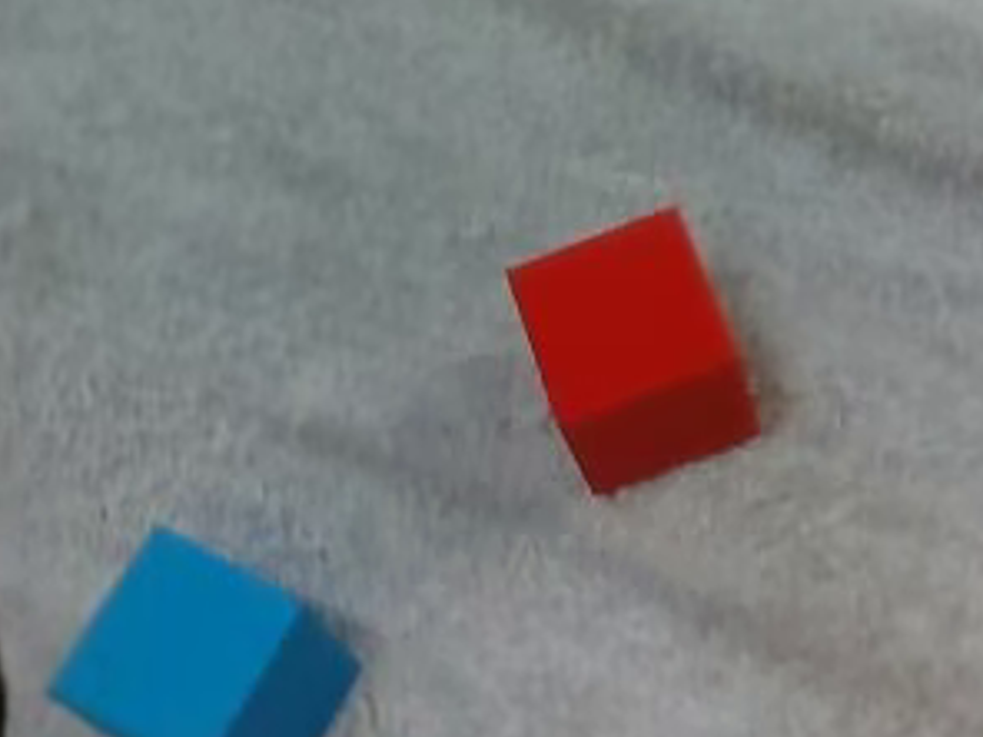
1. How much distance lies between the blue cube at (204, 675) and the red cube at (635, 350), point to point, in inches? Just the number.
4.1
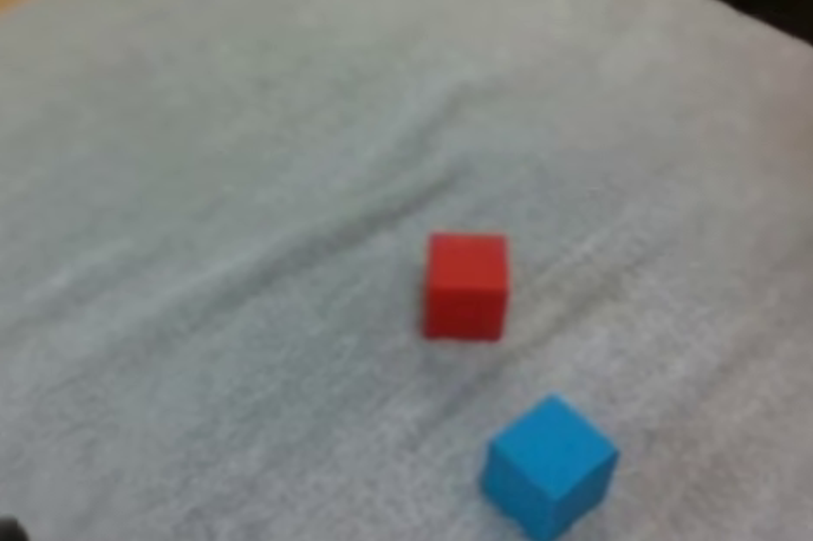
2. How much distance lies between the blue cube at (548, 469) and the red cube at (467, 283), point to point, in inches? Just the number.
4.5
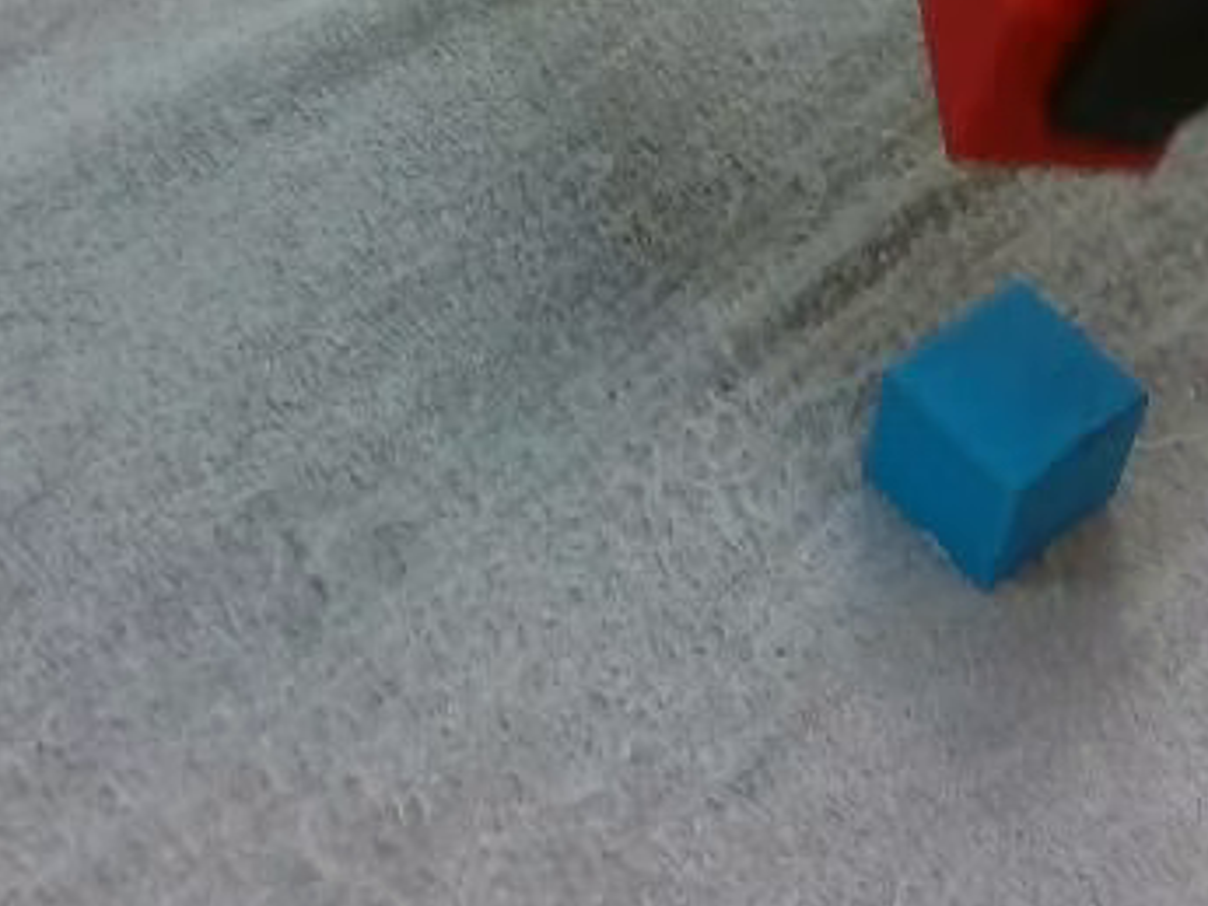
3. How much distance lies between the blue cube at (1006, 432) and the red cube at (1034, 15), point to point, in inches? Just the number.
4.7
